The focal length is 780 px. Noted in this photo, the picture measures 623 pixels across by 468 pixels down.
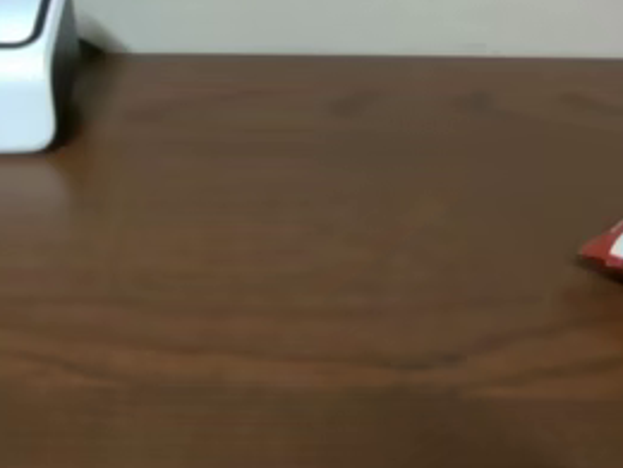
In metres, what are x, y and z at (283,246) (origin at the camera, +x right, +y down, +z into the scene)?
(-0.014, 0.006, 0.409)

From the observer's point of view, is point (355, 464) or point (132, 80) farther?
point (132, 80)

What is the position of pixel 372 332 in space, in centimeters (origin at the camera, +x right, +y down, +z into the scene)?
(2.8, 4.4, 35.7)

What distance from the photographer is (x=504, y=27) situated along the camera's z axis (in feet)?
1.907

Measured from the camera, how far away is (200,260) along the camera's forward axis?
1.311ft

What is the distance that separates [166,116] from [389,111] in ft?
0.503

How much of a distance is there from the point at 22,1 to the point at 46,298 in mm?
219

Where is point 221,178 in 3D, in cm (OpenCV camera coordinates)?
(-5.3, -3.3, 46.2)

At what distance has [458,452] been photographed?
0.998 ft

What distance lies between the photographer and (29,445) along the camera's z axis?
0.307 metres

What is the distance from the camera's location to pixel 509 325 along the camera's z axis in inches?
14.19

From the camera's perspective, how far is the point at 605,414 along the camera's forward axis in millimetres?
319

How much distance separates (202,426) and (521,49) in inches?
16.01

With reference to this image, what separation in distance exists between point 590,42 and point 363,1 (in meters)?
0.177

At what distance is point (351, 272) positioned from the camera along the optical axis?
0.392 metres

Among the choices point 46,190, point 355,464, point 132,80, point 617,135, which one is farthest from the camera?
point 132,80

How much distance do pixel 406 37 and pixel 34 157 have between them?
288 millimetres

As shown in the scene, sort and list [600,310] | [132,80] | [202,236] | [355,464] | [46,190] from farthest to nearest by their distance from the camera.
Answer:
[132,80], [46,190], [202,236], [600,310], [355,464]

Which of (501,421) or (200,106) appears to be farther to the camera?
(200,106)

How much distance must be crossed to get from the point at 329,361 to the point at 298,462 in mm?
53

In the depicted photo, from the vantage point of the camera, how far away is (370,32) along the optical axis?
0.589 m

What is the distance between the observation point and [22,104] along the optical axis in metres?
0.458
